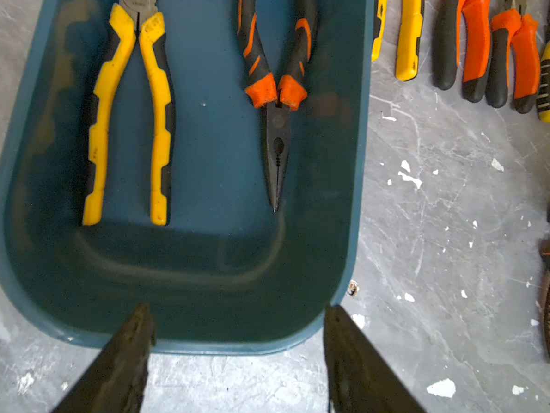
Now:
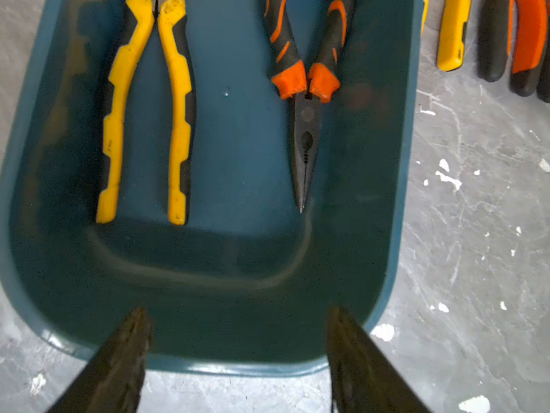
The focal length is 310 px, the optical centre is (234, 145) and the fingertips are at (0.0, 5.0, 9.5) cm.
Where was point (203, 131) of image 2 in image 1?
[182, 139]
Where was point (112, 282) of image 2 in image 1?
[98, 281]
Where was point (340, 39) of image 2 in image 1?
[306, 53]
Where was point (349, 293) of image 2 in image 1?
[316, 283]
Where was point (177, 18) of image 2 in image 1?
[157, 36]
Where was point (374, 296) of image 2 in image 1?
[336, 284]
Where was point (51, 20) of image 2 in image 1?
[42, 38]
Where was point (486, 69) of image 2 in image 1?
[439, 79]
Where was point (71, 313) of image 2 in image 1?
[64, 310]
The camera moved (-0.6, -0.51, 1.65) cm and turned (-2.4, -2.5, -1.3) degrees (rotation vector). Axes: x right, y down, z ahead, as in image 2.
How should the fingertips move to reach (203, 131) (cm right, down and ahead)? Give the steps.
Match in image 1: (182, 139)
Lens distortion: small
Without the rotation = (182, 139) rotated by (2.4, 2.5, 1.3) degrees = (196, 125)
Parallax in x = 196 − 203 = -7 px, too small to triangulate
Depth by eye ≈ 18.9 cm
Right of the camera = (x − centre x) × depth / focal length = (203 − 234) × 18.9 / 310 = -1.9 cm
Down from the camera = (y − centre y) × depth / focal length = (131 − 145) × 18.9 / 310 = -0.9 cm
From the fingertips = (right, down, depth) − fingertips = (-1.9, -0.9, 18.9) − (0.0, 5.0, 9.5) = (-1.9, -5.9, 9.4) cm
Would the fingertips close on that exact spot? no
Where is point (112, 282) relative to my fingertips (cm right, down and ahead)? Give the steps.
Match in image 1: (98, 281)
Lens distortion: small
Without the rotation = (98, 281) rotated by (2.4, 2.5, 1.3) degrees = (113, 261)
Parallax in y = 261 − 282 = -21 px
Pixels from centre = 261 − 145 = 116 px
Depth = (focal length × move down − pixels from centre × move ahead) / parallax = (310 × (-0.51) − 116 × 1.65) / (-21) = (-158.1 − 191.4) / (-21) = -349.5 / (-21) = 16.6 cm
Right of the camera ≈ -6.5 cm
Down from the camera ≈ 6.8 cm
From the fingertips = (right, down, depth) − fingertips = (-6.5, 6.8, 16.6) − (0.0, 5.0, 9.5) = (-6.5, 1.8, 7.1) cm
Would the fingertips close on that exact spot? no
